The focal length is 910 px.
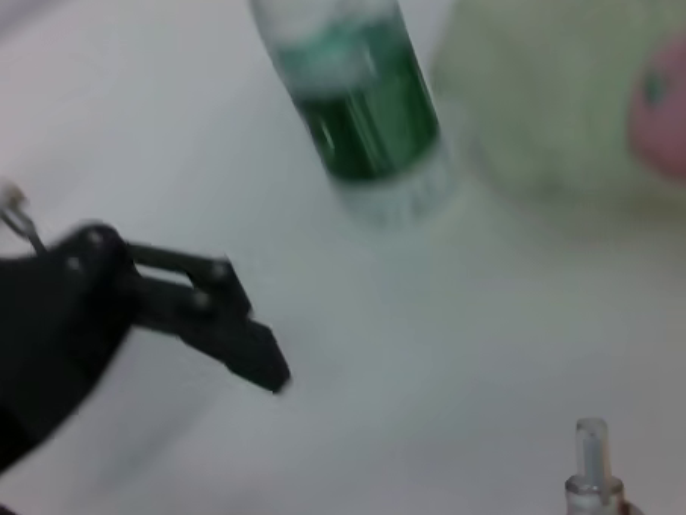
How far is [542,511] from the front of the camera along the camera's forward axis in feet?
1.047

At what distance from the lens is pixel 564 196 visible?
0.418 meters

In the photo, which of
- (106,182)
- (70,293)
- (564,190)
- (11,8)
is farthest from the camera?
(11,8)

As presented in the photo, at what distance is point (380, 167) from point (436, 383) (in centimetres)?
10.2

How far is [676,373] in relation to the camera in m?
0.337

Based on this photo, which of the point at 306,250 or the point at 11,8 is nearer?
the point at 306,250

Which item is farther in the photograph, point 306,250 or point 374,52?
point 306,250

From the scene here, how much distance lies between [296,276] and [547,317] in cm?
12.8

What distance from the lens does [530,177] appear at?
42.0 cm

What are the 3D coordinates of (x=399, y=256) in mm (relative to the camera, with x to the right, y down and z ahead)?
(26, 0, 429)

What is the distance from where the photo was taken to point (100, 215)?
1.759 ft

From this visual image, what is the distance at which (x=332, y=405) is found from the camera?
1.258 ft

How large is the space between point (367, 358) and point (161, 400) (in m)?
0.097

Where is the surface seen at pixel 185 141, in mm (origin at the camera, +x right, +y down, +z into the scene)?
(-95, -70, 559)

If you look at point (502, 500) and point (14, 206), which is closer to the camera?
point (502, 500)

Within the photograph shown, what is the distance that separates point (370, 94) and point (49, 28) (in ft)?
1.451

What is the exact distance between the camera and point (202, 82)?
0.599 metres

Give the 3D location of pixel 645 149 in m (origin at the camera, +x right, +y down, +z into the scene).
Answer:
(0.126, -0.045, 0.377)

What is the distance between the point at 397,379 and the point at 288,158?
17.7cm

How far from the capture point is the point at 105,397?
0.434m

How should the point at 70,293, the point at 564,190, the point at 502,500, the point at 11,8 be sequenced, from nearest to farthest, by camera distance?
the point at 70,293
the point at 502,500
the point at 564,190
the point at 11,8

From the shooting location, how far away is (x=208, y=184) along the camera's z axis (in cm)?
52.1

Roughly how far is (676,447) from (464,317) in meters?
0.104
